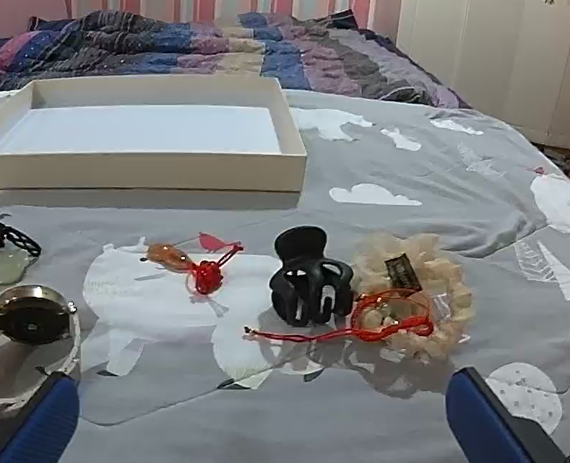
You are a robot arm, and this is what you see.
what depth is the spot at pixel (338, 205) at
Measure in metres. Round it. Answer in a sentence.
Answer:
The depth is 0.4 m.
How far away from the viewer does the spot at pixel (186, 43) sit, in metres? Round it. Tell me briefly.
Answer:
Approximately 1.7 m.
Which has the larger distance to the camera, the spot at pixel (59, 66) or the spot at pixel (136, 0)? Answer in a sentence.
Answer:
The spot at pixel (136, 0), it's more distant.
